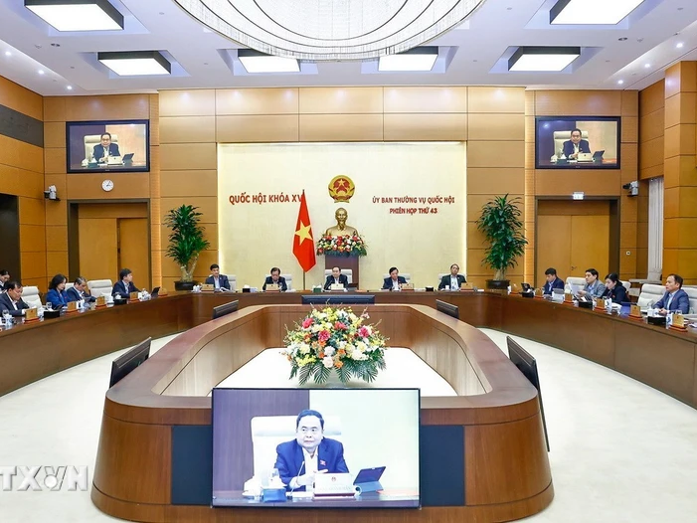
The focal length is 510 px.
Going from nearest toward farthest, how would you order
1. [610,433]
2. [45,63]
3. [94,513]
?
[94,513] < [610,433] < [45,63]

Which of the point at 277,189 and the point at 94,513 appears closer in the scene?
the point at 94,513

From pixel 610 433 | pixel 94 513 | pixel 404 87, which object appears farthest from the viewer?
pixel 404 87

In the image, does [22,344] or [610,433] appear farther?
[22,344]

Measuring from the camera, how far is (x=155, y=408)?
2208 millimetres

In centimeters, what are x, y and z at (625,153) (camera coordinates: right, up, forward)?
(565, 220, 1065)

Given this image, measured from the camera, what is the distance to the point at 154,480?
2188 millimetres

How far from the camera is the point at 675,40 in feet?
26.8

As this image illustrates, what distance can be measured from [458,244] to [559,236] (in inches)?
94.7

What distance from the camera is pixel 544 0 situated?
6.24 meters

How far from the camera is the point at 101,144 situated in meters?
10.4

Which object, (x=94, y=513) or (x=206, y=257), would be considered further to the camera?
(x=206, y=257)

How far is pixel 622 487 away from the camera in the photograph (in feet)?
9.30

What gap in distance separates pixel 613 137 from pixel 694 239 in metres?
2.65

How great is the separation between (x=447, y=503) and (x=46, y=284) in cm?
1088

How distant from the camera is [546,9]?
6.98 m

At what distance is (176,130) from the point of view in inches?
402

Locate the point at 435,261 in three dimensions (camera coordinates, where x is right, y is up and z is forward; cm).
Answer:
(179, -1, 1055)

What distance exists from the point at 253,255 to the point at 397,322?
4.93 metres

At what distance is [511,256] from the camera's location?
10.1 metres

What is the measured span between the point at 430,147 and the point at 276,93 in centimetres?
327

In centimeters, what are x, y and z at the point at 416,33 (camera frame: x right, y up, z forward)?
(47, 161, 363)

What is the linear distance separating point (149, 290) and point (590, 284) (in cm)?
827
